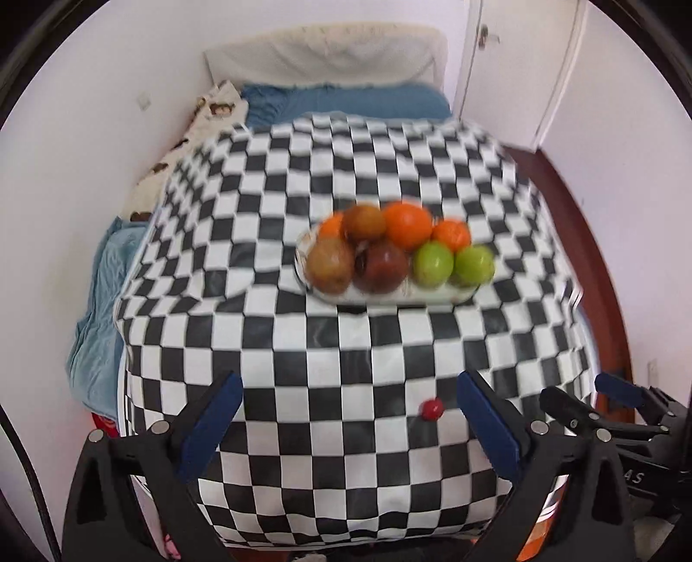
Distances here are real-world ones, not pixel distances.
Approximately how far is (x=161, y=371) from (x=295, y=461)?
0.620ft

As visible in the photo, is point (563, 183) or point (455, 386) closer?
point (455, 386)

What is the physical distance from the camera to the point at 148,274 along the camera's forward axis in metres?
0.344

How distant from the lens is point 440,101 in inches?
45.03

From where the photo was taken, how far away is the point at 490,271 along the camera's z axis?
0.288 metres

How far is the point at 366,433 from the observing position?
266 millimetres

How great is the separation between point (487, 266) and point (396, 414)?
20.0 cm

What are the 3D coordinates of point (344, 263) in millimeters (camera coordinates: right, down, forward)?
(-5, -39, 295)

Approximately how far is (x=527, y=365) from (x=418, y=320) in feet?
0.502

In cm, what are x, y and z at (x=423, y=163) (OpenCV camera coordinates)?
(12.7, -23.4, 40.7)

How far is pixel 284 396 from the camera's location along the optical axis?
273 mm

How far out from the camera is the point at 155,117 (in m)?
0.814

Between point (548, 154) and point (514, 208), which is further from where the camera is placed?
point (548, 154)

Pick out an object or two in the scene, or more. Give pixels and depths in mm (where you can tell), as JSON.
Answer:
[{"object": "small red fruit", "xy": [432, 408], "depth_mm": 266}, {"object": "bear-print pillow", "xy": [216, 108], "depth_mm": 1056}, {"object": "white door", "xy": [519, 65]}, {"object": "white oval plate", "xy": [389, 298], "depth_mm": 313}, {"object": "checkered tablecloth", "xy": [268, 207], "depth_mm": 357}]

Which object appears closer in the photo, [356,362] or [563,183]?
[356,362]

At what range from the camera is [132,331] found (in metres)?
0.272

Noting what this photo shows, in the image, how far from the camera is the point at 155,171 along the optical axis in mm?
868

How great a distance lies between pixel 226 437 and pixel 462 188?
50.1cm
